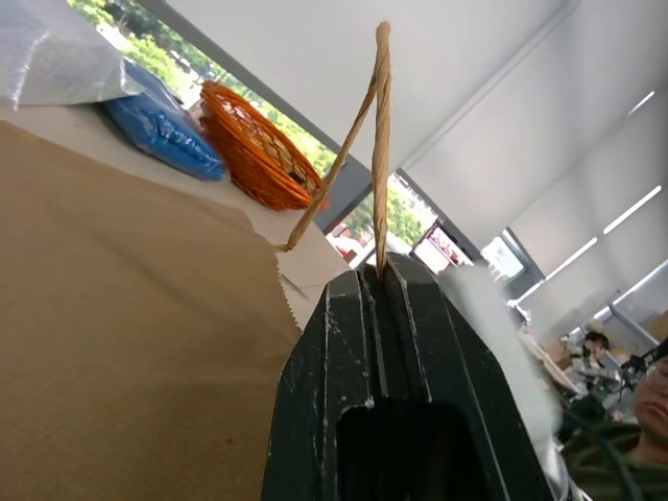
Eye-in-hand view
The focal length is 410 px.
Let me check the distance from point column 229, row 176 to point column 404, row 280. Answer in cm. around 58.8 cm
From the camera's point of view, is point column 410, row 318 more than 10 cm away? no
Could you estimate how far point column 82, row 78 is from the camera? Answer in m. around 0.393 m
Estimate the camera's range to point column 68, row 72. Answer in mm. around 370 mm
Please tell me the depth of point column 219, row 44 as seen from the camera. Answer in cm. around 80.7 cm
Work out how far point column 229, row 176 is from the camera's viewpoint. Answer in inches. around 24.6 in
